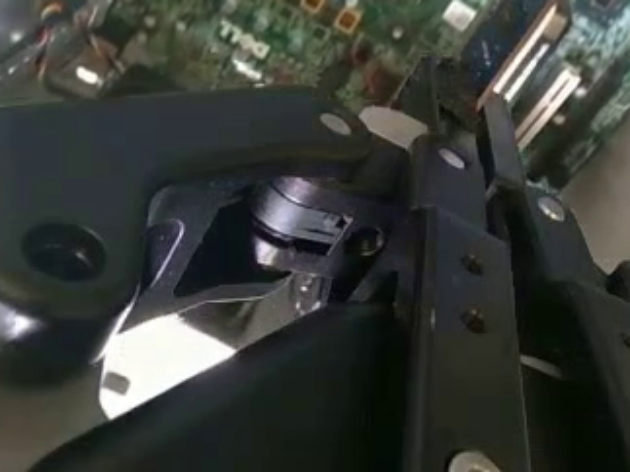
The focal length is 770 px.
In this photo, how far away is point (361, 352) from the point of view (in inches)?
3.25

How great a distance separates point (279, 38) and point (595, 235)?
0.596ft

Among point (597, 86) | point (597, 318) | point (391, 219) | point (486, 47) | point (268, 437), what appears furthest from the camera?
point (597, 86)

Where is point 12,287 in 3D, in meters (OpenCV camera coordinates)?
(-0.024, 0.004, 0.068)

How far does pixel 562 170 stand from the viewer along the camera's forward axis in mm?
394

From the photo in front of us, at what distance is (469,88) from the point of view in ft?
0.482

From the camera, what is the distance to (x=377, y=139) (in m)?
0.123

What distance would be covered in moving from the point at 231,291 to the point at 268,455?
40 millimetres

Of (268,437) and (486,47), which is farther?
(486,47)

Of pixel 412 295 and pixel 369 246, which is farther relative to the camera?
pixel 369 246

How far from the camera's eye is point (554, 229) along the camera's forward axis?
0.390ft

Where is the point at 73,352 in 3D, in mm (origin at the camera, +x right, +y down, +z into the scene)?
(-20, 10, 72)

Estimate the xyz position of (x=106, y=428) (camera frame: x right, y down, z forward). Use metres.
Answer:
(-0.016, 0.015, 0.066)

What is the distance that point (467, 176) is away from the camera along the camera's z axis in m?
0.124

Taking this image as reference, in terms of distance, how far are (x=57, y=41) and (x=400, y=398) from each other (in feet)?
1.039

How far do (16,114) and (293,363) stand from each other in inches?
1.52

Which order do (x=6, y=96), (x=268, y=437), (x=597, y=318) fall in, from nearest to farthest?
(x=268, y=437) → (x=597, y=318) → (x=6, y=96)

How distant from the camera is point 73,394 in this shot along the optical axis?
0.073 m

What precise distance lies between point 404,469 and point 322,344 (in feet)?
0.065

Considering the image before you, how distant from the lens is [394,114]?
13.2 centimetres

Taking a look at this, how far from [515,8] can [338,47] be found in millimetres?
241

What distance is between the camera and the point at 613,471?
7.4 centimetres
